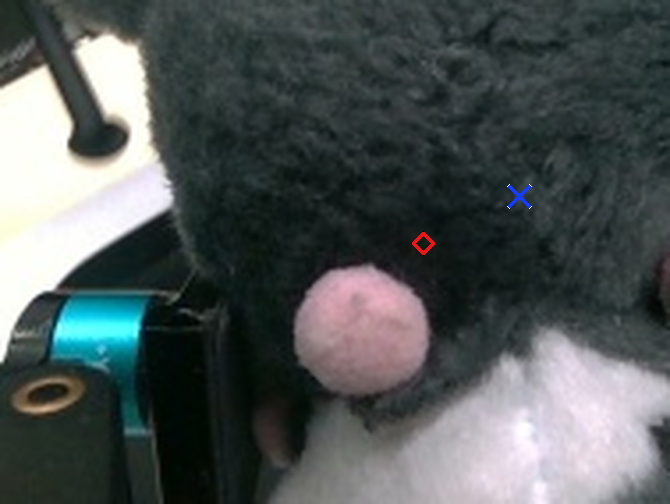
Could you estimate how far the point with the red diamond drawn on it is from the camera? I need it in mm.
66
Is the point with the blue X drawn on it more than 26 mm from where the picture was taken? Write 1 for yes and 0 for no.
1
